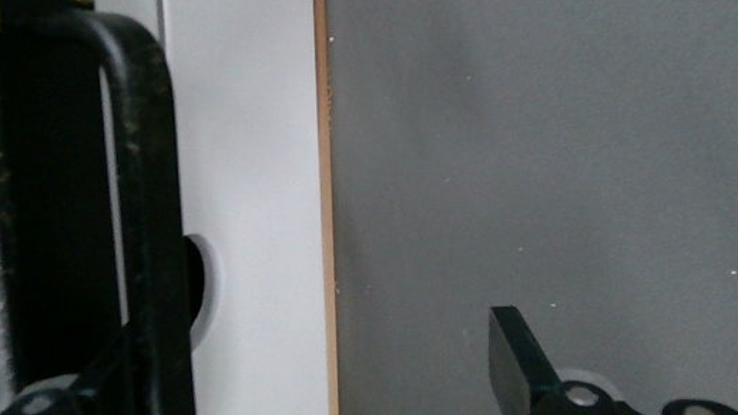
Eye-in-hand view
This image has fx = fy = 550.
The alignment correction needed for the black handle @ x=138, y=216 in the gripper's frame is 36 mm to the left and 50 mm up.
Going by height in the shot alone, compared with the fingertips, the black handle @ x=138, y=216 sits higher.
